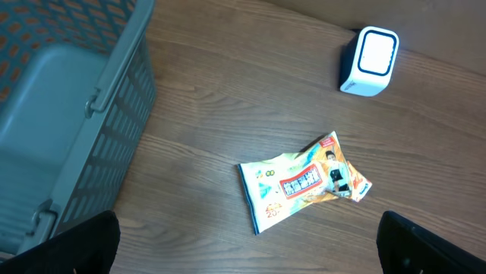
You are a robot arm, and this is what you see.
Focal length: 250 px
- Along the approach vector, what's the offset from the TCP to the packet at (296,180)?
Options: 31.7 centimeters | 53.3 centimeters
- 31.7 centimeters
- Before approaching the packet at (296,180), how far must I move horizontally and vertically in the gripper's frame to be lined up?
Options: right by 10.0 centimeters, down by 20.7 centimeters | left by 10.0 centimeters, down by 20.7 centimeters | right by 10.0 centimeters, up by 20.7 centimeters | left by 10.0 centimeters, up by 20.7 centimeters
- right by 10.0 centimeters, down by 20.7 centimeters
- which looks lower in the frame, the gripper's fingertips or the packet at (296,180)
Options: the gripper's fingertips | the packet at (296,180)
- the gripper's fingertips
